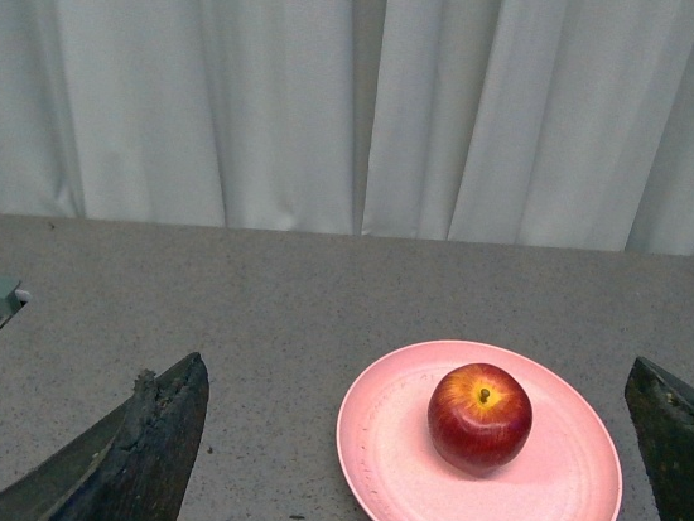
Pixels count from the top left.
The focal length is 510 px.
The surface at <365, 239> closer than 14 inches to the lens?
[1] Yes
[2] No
[2] No
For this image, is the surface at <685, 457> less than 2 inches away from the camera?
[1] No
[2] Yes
[1] No
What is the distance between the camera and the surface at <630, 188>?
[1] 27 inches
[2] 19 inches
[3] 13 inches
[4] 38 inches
[1] 27 inches
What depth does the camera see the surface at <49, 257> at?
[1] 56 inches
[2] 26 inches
[2] 26 inches
